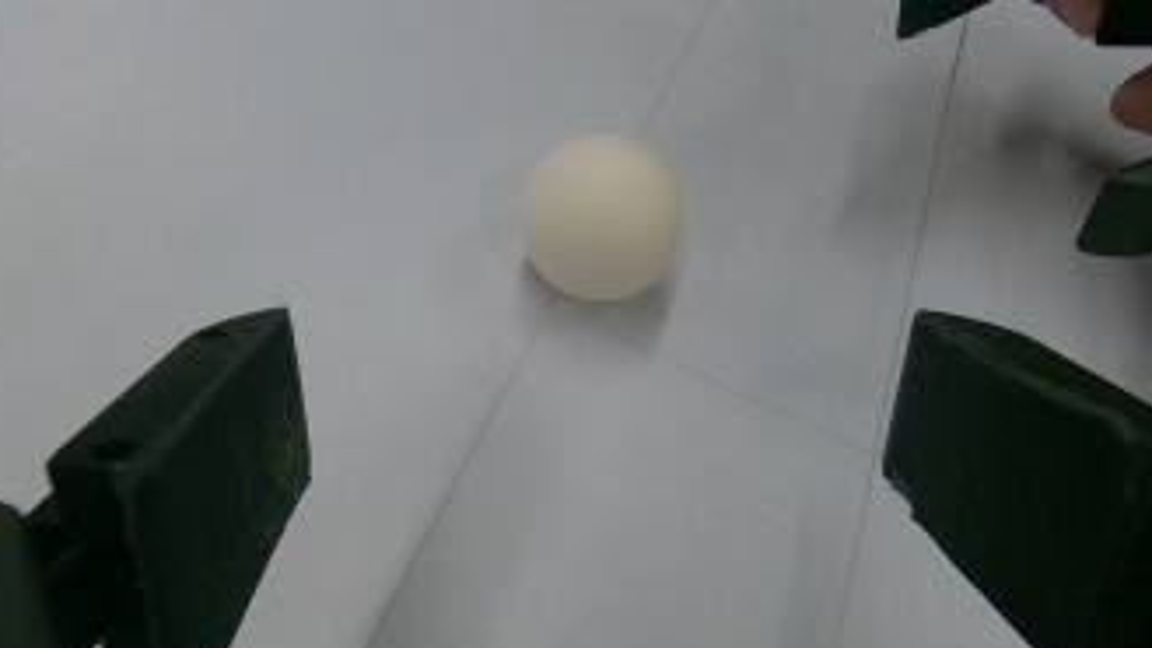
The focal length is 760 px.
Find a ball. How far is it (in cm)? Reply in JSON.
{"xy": [604, 201], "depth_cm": 17.1}
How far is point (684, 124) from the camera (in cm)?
24.4
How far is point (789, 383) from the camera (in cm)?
20.2
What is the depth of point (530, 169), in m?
0.22
